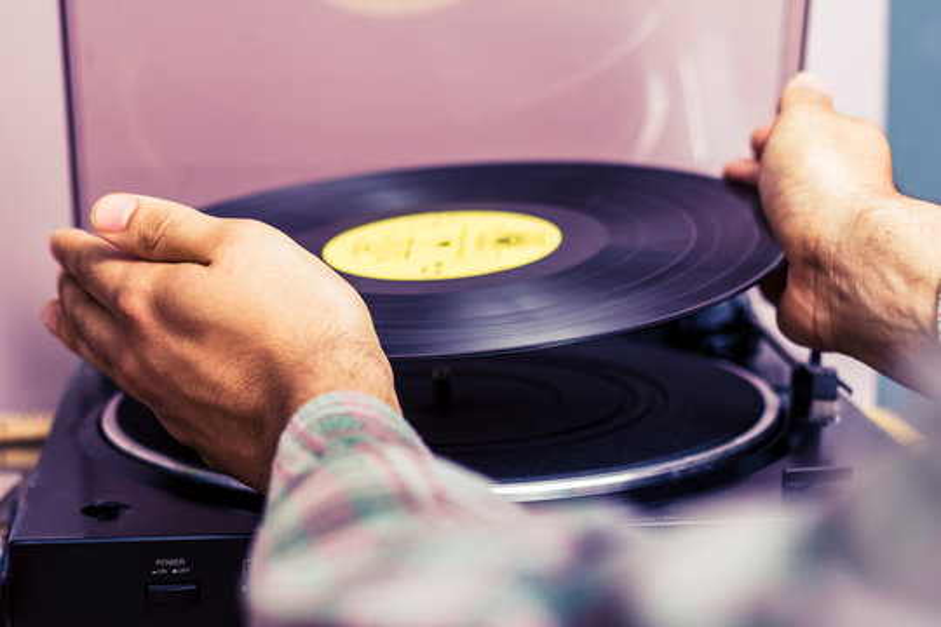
Tell me how far into the scene the yellow record label @ (x=443, y=244) sits, measured from the camera. I need it in meters. Answer: about 0.714 m
Tell me how far into the scene the turntable platter @ (x=546, y=418) sits, measured from the camera. I need it in meters. Answer: about 0.664 m
Tell me how far into the scene the vinyl record @ (x=525, y=251) sits, measured from the camera. I need it in meters. Answer: about 0.692 m
Tell me how far into the scene pixel (x=302, y=39) sits, measured from the camera. I need it in meters. Answer: about 0.824 m
Tell me how far into the scene pixel (x=616, y=148) sits, measured from the camera. I need it in meters. Answer: about 0.868 m
Tell me how far into the scene pixel (x=203, y=378) sits, measured from the camera. I need it in meters. Answer: about 0.561 m
